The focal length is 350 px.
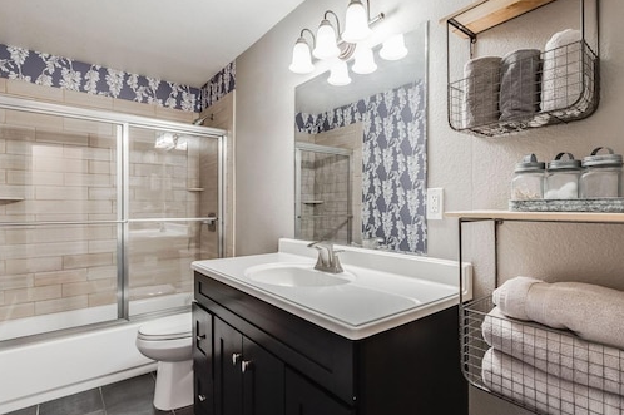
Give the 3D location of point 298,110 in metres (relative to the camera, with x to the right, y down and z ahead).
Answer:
(-0.07, -0.54, 1.98)

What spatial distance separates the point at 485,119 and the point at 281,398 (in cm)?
101

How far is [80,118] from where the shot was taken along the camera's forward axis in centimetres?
243

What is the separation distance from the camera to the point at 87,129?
2.89 m

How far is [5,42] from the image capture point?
8.57 feet

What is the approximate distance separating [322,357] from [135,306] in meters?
2.56

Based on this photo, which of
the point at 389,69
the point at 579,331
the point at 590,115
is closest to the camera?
the point at 579,331

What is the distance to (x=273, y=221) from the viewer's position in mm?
2246

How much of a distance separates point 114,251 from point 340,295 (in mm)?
2432

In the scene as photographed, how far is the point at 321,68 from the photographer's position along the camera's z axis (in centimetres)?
184

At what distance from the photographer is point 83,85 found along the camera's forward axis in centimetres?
299

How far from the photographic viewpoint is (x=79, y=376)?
7.50 ft

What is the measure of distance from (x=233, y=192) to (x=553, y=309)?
2372 millimetres

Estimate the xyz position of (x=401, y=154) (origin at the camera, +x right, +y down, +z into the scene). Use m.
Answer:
(0.36, -0.21, 1.40)

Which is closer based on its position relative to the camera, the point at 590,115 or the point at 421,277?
the point at 590,115

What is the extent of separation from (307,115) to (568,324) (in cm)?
149

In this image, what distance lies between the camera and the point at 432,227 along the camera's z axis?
4.23 feet

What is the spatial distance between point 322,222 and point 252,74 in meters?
1.30

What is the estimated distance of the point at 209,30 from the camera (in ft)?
7.68

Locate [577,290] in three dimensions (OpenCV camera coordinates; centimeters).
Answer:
(60, 19, 78)

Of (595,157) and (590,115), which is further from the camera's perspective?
(590,115)

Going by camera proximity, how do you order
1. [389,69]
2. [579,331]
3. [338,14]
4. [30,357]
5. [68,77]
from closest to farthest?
[579,331]
[389,69]
[338,14]
[30,357]
[68,77]

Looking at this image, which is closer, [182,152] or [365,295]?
[365,295]
